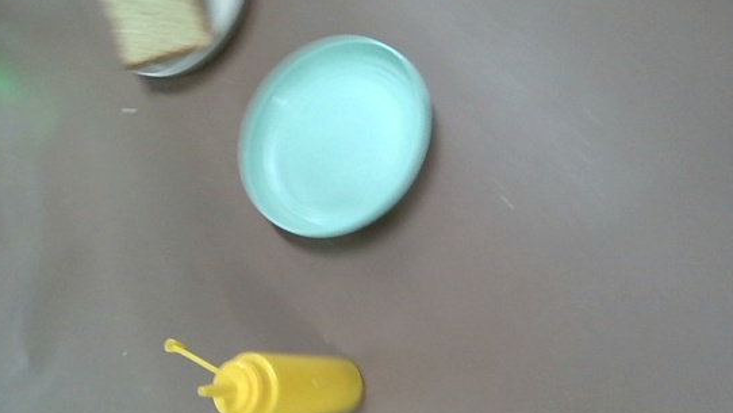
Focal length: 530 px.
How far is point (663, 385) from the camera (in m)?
0.363
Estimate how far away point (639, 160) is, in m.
0.398
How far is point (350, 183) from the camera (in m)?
0.499
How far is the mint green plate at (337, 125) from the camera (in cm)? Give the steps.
Actual size ~ 19.8 cm
Edges: (284, 228), (385, 45)
Size in the image = sqrt((385 - 284)**2 + (228 - 45)**2) = 209 px
Depth = focal length * actual size / size in the image = 530 * 19.8 / 209 = 50.2 cm
